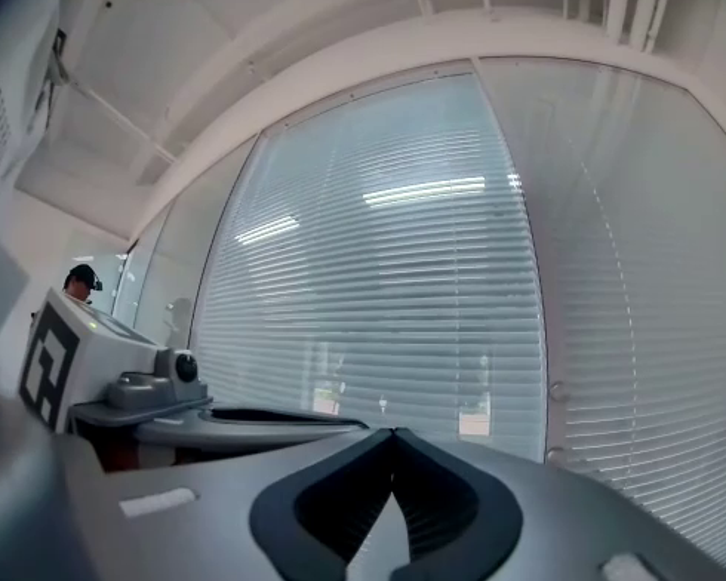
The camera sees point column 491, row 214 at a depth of 42.9 cm.
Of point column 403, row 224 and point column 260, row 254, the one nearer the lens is point column 403, row 224.
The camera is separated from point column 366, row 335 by 46.4 cm.
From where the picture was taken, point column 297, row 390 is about 49.4 cm away.
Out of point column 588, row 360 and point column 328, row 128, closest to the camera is point column 588, row 360.
